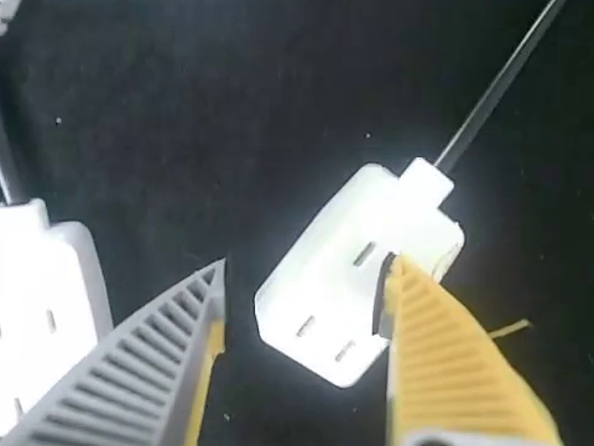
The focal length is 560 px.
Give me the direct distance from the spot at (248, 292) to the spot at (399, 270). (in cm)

4.3 cm

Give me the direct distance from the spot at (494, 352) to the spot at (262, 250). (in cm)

6.3 cm

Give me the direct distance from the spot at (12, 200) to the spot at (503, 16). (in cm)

11.5 cm

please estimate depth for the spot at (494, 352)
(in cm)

9.8 cm

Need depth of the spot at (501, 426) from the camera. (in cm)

8.3 cm

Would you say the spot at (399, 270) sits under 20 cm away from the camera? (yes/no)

yes

